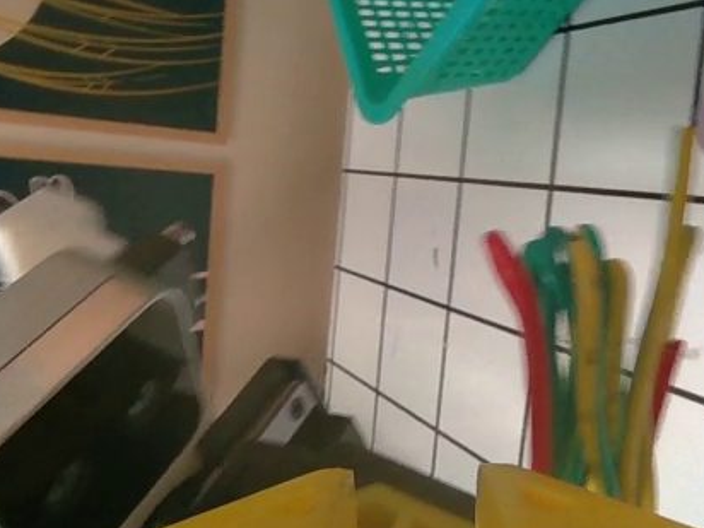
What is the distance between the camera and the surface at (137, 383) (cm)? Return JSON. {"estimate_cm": 12}
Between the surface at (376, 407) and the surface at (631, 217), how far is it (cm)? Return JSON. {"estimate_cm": 33}
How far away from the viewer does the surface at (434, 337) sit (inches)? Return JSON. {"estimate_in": 21}
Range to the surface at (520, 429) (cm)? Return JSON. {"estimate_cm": 45}
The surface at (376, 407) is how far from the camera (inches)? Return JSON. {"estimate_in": 25}
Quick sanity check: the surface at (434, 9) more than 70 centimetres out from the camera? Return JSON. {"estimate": false}
